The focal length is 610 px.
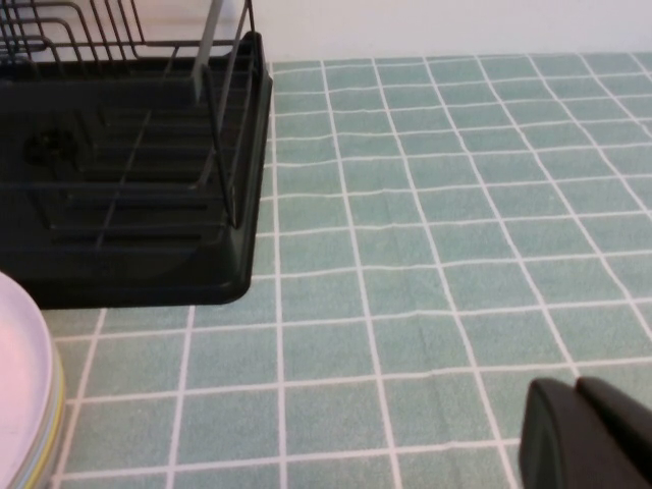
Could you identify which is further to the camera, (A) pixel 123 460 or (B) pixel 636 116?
(B) pixel 636 116

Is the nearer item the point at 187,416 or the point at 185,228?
the point at 187,416

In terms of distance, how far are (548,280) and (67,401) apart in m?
0.281

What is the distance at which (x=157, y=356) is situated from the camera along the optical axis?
336 mm

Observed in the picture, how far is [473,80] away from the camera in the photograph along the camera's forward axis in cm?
55.8

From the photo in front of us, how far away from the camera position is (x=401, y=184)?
448mm

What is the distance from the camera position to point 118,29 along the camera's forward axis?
0.540 metres

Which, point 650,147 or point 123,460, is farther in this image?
point 650,147

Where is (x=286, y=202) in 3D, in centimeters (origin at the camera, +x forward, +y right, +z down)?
(43.2, -2.2, -3.5)

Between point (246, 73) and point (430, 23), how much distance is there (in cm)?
18.5

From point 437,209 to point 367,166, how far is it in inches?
2.71

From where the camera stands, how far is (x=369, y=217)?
42.0 cm

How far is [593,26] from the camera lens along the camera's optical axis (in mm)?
587

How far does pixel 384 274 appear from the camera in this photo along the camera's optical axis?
0.382 meters

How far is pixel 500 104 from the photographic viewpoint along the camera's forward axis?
20.85 inches

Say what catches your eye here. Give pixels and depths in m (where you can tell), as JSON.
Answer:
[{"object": "teal tiled table", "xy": [428, 255], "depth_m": 0.394}, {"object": "rack", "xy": [122, 183]}]

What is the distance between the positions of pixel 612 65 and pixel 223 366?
47.4cm

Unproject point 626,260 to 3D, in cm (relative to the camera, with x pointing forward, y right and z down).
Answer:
(39.2, 19.4, 0.6)
